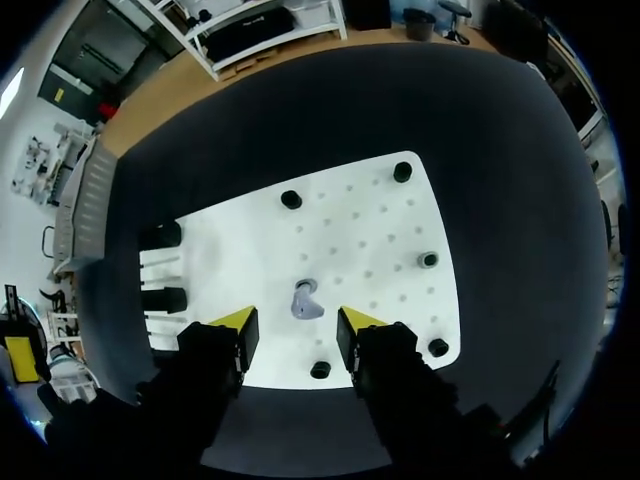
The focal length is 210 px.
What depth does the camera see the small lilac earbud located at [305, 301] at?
Somewhere near 11.0 centimetres.

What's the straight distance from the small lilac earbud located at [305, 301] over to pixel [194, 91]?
Close to 222.6 centimetres.

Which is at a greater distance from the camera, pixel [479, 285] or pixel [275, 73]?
Farther: pixel [275, 73]

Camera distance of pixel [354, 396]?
Roughly 12.2 centimetres from the viewpoint.

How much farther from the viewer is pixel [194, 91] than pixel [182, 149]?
126.1 centimetres more distance.

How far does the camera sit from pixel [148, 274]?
18.6 centimetres from the camera.

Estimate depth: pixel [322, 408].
Somewhere near 12.6 centimetres.

